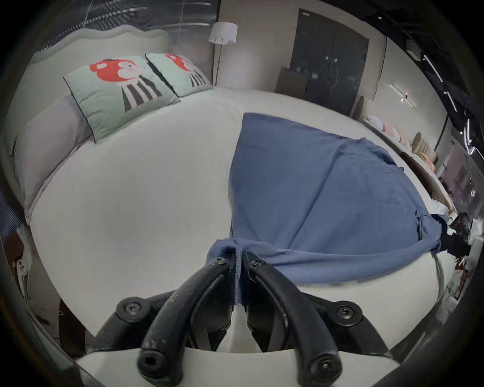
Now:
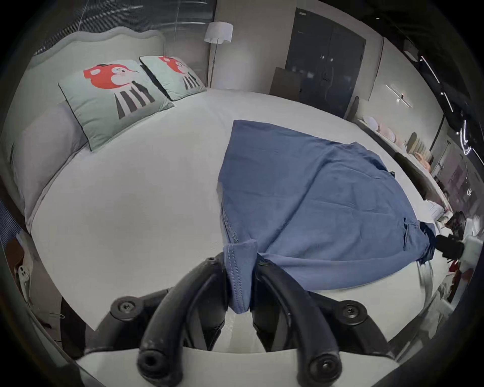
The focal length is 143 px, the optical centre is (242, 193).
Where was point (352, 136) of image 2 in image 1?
[360, 132]
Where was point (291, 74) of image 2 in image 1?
[295, 74]
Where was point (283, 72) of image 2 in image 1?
[288, 72]
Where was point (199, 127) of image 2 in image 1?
[207, 120]
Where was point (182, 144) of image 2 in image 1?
[191, 135]
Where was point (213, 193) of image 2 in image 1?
[227, 182]
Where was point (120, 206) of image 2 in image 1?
[124, 196]
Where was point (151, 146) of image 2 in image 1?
[158, 138]
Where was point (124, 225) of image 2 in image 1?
[127, 216]
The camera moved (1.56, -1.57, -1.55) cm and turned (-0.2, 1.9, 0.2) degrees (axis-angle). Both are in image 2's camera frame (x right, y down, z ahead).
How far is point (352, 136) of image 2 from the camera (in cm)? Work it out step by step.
In image 1: (360, 132)
Lens distortion: too large to triangulate
Depth by eye ≈ 62.5 cm
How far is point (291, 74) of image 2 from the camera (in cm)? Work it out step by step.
In image 1: (295, 74)
Lens distortion: too large to triangulate
Depth by eye ≈ 135.8 cm
